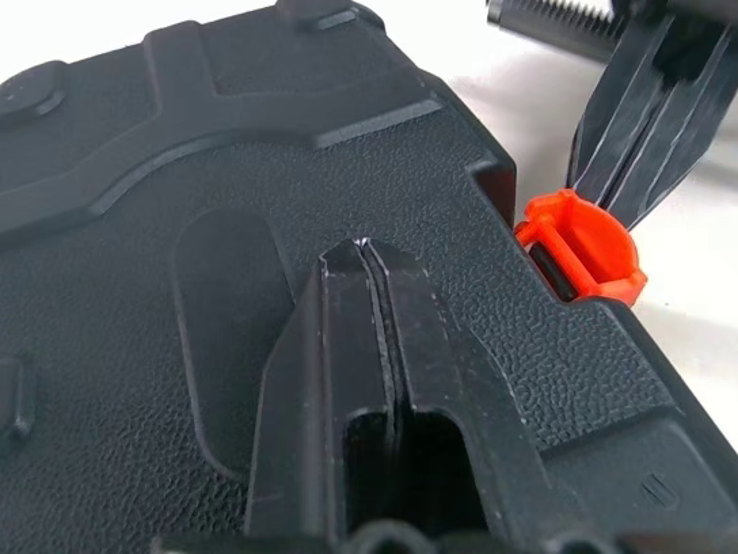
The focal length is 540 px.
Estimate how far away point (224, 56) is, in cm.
15.5
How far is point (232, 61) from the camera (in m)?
0.152
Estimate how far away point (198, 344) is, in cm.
9.6
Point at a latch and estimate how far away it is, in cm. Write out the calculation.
Pixel: (578, 247)
Opposite edges: (531, 199), (639, 294)
Apparent span = sqrt((639 - 531)**2 + (294 - 199)**2) = 144 px
Actual span ~ 2.8 cm
Depth = focal length * actual span / apparent span = 540 * 2.8 / 144 = 10.5 cm
